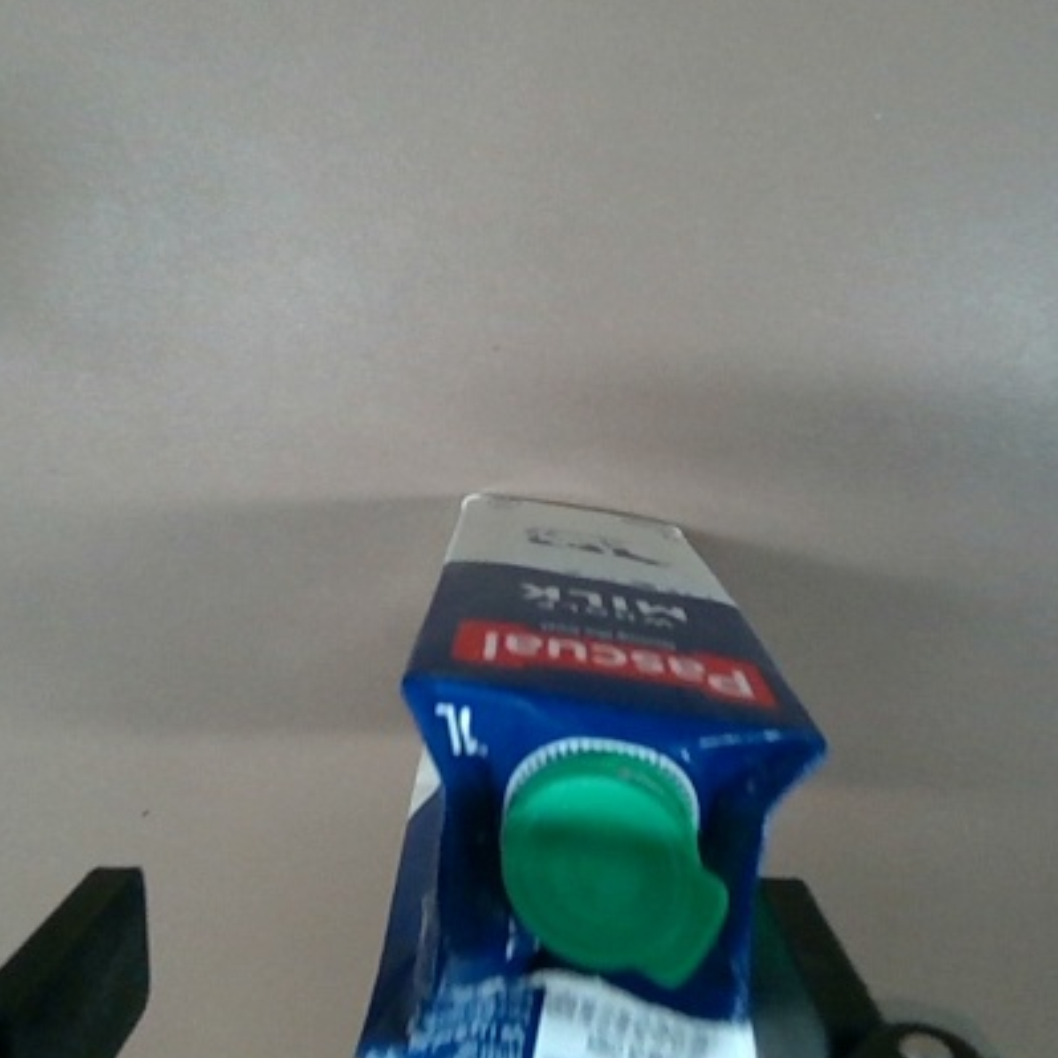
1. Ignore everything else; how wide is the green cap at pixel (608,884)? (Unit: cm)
Maybe 3.4 cm.
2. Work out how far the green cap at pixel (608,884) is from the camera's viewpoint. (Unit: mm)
Somewhere near 158 mm.
